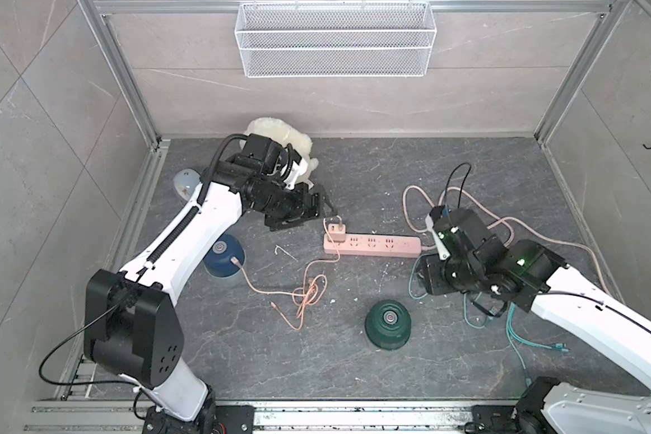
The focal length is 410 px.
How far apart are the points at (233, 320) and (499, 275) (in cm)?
58.3
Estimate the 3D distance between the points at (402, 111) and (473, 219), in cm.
67.0
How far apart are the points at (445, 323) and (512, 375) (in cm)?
15.6
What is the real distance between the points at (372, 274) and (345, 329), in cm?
14.2
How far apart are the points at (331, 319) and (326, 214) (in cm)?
28.0
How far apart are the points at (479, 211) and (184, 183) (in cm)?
75.8
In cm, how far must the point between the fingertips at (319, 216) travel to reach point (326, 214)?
7.7
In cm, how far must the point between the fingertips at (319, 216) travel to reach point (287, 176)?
13.5
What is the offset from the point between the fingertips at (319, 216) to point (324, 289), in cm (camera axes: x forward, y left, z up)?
5.5, -0.9, -16.4
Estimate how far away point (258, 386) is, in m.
0.802
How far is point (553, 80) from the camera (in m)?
1.118
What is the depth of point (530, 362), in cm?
82.7
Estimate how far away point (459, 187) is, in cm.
112.3
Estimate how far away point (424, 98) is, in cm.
117.0
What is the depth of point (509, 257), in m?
0.542
